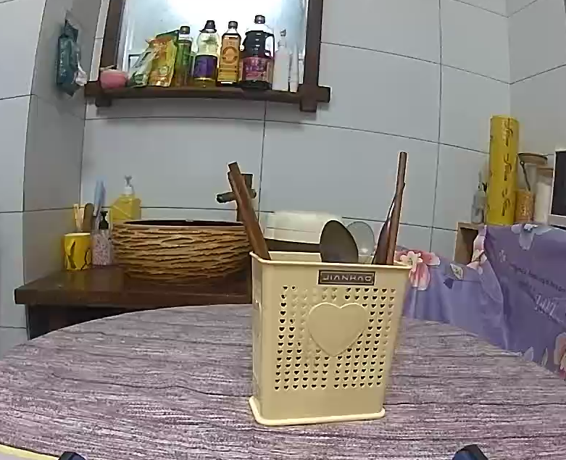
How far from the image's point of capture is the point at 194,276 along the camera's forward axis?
1006 millimetres

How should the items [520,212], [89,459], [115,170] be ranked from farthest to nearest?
[115,170] → [520,212] → [89,459]

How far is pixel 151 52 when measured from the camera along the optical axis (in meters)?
1.28

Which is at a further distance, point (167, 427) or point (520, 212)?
point (520, 212)

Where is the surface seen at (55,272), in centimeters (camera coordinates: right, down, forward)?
(-63.8, 9.6, 113.5)

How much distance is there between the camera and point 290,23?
138.6 centimetres

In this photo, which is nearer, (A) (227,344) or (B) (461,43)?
(A) (227,344)

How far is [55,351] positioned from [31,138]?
0.70m

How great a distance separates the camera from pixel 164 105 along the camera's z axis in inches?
54.16

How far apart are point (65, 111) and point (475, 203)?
135.9cm

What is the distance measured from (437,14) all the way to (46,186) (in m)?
1.41

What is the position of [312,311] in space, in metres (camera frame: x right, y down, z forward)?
(0.026, 0.070, 0.378)

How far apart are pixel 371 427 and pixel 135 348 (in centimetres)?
33.7

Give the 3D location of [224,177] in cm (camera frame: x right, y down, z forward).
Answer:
(-18.4, -17.1, 140.6)

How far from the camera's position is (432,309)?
37.29 inches

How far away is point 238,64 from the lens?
1304 mm

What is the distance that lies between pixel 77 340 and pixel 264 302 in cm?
35.3

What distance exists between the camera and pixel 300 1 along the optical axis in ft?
4.56

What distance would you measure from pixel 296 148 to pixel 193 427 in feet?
3.78

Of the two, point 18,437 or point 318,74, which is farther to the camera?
point 318,74

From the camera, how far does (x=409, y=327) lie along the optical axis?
2.455 ft

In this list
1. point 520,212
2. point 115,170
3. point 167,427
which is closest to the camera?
point 167,427

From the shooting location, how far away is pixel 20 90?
946 millimetres
